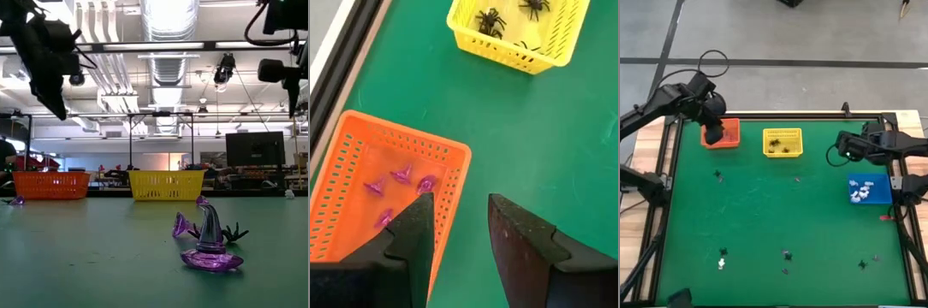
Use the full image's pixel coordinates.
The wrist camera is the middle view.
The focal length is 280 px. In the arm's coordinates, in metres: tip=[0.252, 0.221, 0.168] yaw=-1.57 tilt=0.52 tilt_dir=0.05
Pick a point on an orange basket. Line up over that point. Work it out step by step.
Orange basket: at (375, 192)
Going straight down, the gripper lands at: (454, 204)
Error right in the picture ≈ -0.075 m
Error up in the picture ≈ 0.011 m
Picture right, in the arm's axes = (cos(yaw), sin(yaw)) = (cos(-1.57), sin(-1.57)) = (0.001, -1.000)
Picture up, in the arm's axes = (-sin(yaw), cos(yaw)) = (1.000, 0.001)
Move = error right * picture right + error up * picture up = -0.075 * (0.001, -1.000) + 0.011 * (1.000, 0.001) = (0.011, 0.075) m
Goal = tip + move = (0.252, 0.221) + (0.011, 0.075) = (0.263, 0.296) m
Distance to move = sqrt(0.011^2 + 0.075^2) = 0.076 m
Lined up before moving (within 0.02 m)? 0.076 >= 0.02, so no
